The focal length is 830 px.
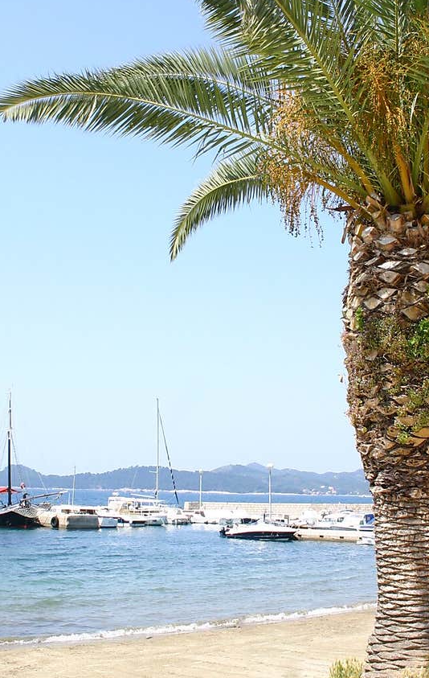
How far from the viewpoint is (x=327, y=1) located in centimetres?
754

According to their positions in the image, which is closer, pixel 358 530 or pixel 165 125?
pixel 165 125

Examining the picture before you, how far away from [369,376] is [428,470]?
909mm

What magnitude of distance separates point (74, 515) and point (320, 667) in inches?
2597

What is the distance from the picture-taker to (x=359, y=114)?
7005mm

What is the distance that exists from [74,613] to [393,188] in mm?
20557

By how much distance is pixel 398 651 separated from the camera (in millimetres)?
7064

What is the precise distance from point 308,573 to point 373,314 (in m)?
33.6

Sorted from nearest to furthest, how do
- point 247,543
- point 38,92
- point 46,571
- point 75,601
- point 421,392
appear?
point 421,392, point 38,92, point 75,601, point 46,571, point 247,543

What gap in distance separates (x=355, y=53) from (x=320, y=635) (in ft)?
45.4

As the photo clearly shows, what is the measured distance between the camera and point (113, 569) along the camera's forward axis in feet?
134

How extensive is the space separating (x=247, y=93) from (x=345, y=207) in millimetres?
1521

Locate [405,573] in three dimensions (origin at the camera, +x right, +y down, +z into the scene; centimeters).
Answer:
(161, 197, 706)

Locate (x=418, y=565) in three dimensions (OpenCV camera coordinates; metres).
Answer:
(1.71, 1.89, 7.02)

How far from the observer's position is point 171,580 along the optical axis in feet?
116

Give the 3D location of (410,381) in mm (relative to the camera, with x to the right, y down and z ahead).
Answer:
(1627, 350, 6909)

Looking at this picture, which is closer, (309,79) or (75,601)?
(309,79)

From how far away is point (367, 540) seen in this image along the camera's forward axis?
54829 millimetres

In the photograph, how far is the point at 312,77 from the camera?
705cm

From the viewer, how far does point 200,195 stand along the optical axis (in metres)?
9.84

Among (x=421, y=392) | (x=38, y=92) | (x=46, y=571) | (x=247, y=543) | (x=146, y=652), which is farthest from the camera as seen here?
(x=247, y=543)

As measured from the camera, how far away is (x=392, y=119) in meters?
6.77

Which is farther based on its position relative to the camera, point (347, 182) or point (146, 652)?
point (146, 652)
